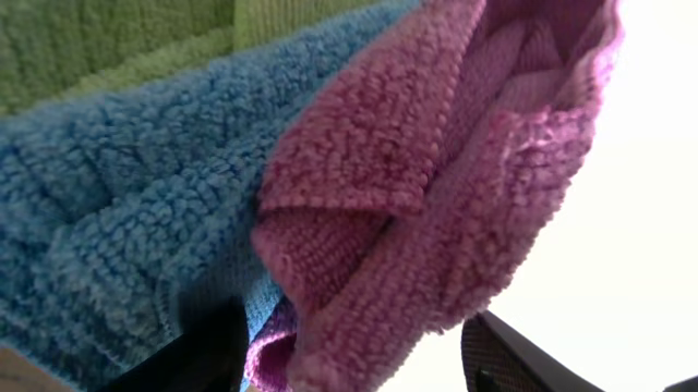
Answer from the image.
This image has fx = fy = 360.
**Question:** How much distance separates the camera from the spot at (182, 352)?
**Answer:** About 65 millimetres

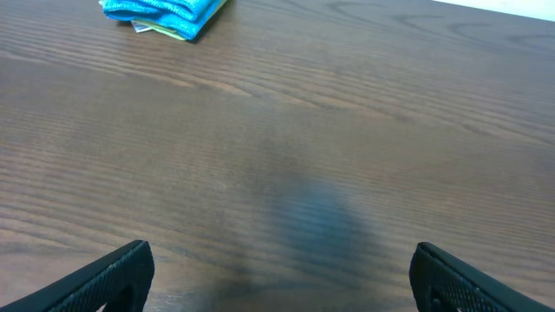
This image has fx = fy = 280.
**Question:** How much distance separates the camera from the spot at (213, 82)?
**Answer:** About 309 millimetres

